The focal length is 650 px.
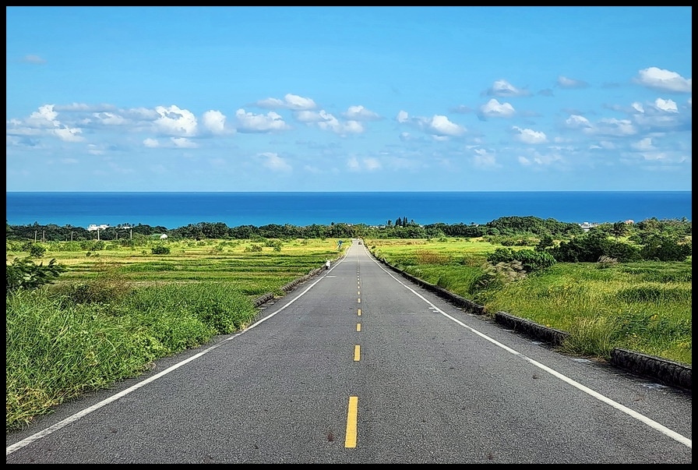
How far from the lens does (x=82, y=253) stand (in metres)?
78.8

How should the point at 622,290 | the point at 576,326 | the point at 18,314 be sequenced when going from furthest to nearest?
the point at 622,290, the point at 576,326, the point at 18,314

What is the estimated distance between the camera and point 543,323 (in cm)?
1672

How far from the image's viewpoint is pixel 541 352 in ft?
43.5

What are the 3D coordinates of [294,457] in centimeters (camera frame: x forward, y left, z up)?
(602, 51, -208)

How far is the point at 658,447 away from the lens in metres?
6.35

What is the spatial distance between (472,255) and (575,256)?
1813 cm

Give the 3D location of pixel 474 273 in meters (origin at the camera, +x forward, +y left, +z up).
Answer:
(37.53, -7.27, -2.26)

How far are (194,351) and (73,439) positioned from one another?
254 inches

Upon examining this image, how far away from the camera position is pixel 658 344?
482 inches

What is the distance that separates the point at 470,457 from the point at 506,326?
1329 centimetres

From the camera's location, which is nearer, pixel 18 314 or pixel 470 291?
pixel 18 314

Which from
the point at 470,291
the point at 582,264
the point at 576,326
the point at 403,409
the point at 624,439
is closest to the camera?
the point at 624,439

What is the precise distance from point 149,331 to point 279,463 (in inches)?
299

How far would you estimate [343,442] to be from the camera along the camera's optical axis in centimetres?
650

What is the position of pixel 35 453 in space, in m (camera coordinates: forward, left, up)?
(6.24, 3.03, -2.11)

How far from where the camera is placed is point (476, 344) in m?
14.3

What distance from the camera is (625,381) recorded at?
32.7ft

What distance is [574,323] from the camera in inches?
581

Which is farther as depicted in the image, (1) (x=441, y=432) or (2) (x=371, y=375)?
(2) (x=371, y=375)

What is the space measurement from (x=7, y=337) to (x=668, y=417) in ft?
27.9

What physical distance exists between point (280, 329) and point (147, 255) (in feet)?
216
